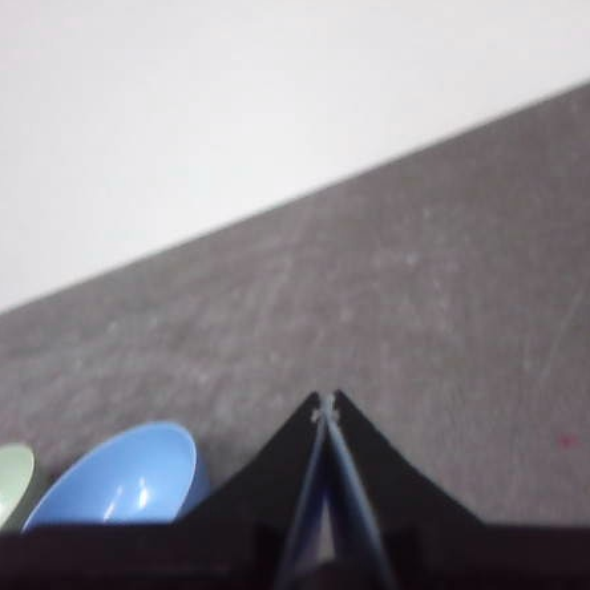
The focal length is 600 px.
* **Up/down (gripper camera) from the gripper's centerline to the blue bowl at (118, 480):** down
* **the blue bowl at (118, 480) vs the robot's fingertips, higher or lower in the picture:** lower
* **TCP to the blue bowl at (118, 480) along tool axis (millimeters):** 247
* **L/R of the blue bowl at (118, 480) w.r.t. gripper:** left
